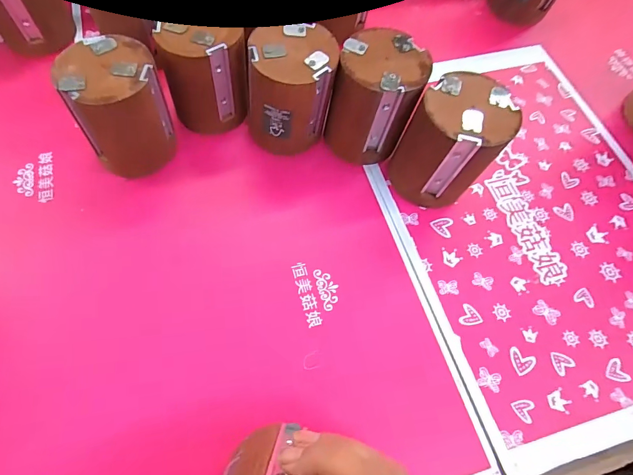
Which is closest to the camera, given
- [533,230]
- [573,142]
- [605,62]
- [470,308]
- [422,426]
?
[422,426]

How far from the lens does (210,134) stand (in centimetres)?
39.0

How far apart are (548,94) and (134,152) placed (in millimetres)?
467

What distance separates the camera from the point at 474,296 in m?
0.352

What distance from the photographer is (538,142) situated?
0.435 meters

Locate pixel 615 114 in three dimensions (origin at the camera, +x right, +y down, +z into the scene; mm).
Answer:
(343, -142, 468)

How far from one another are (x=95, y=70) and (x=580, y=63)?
573 mm

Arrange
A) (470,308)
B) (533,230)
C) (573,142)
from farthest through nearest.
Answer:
(573,142) > (533,230) > (470,308)

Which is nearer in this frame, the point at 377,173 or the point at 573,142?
the point at 377,173

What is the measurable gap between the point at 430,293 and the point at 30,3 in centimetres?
50.4

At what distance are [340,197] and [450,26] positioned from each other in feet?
1.037

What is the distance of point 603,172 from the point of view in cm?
42.6

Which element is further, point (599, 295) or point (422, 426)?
point (599, 295)

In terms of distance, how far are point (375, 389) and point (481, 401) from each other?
0.271 ft

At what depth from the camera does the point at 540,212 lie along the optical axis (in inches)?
15.64

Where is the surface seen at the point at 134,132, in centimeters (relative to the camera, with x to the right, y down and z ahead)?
(-15.7, -9.1, 31.1)

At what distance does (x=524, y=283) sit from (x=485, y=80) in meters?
0.184

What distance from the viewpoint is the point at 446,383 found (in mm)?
321

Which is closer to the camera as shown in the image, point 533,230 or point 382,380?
point 382,380

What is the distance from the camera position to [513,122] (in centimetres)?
31.0

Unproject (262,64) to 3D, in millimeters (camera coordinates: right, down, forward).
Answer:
(-46, -143, 308)

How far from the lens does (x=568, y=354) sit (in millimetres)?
340

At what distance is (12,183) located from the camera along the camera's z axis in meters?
0.339
